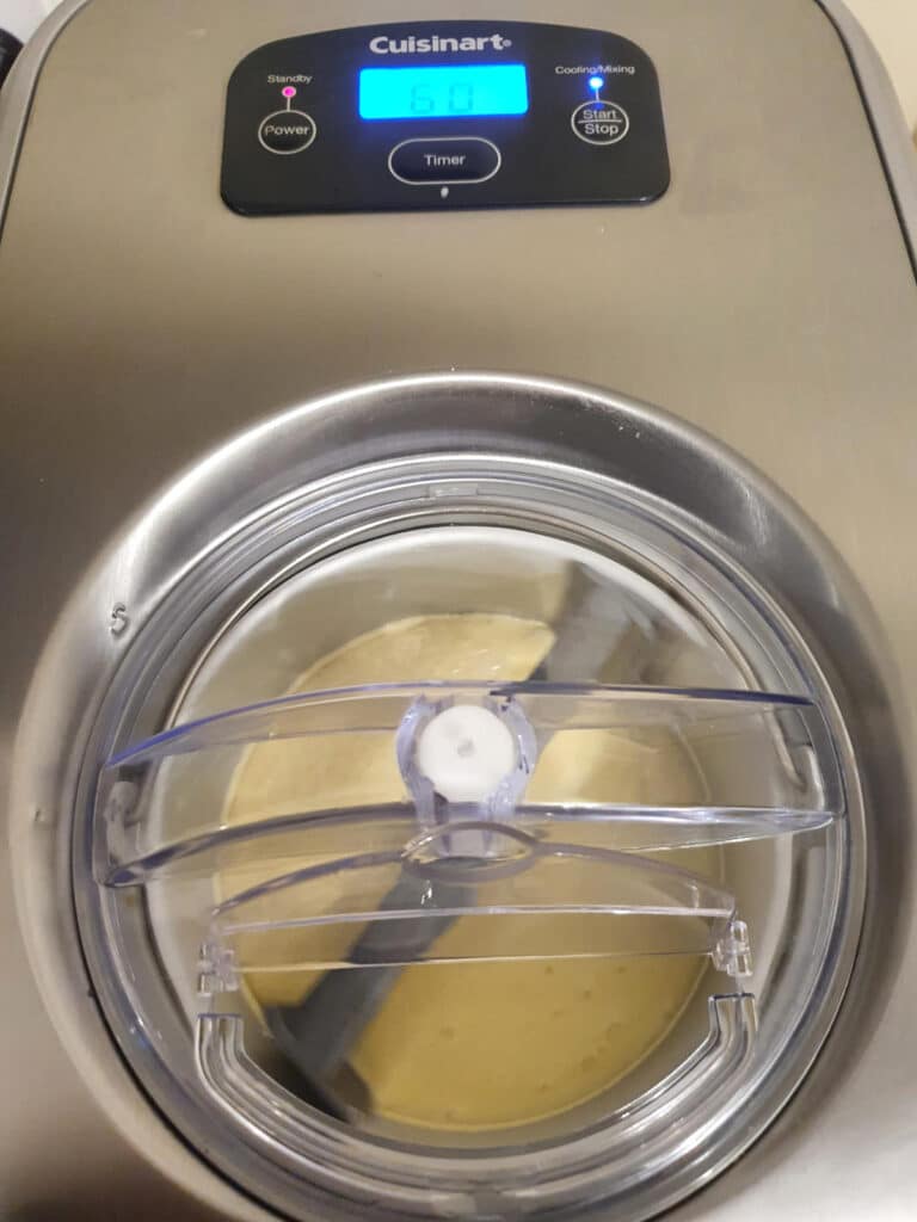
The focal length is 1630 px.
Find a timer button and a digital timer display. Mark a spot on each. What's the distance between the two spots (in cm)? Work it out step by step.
Timer button: at (444, 160), depth ~ 47.7 cm
Digital timer display: at (444, 92), depth ~ 48.5 cm
Gap across the image ~ 2.3 cm
Depth gap = 48.5 - 47.7 = 0.8 cm
Distance = sqrt(gap across the image**2 + depth gap**2) = sqrt(2.3**2 + 0.8**2) = 2.4 cm
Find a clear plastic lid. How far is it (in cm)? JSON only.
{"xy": [474, 769], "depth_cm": 39.8}
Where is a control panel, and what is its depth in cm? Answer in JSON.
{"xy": [443, 119], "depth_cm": 48.2}
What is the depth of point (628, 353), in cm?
45.7
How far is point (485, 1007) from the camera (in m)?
0.437
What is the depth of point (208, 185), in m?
0.476
